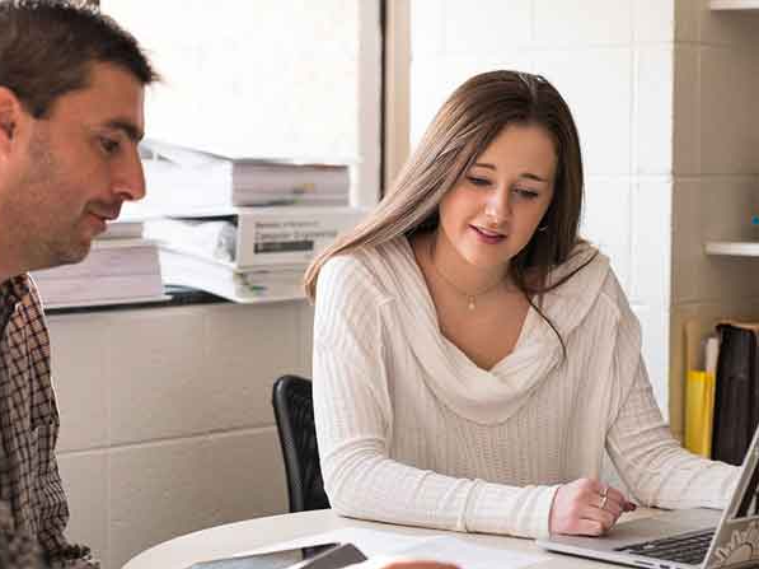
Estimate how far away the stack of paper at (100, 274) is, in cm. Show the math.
Endpoints: (31, 276), (159, 264)
True size: about 24.6 cm
Apparent size = sqrt((159 - 31)^2 + (276 - 264)^2) = 129 px
Focal length: about 1420 px
Depth = focal length * true size / apparent size = 1420 * 24.6 / 129 = 270.8 cm
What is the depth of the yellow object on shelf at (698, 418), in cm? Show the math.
Endpoints: (701, 370), (697, 454)
True size: about 17.0 cm
Apparent size = sqrt((701 - 697)^2 + (454 - 370)^2) = 84 px
Depth = focal length * true size / apparent size = 1420 * 17.0 / 84 = 287.4 cm
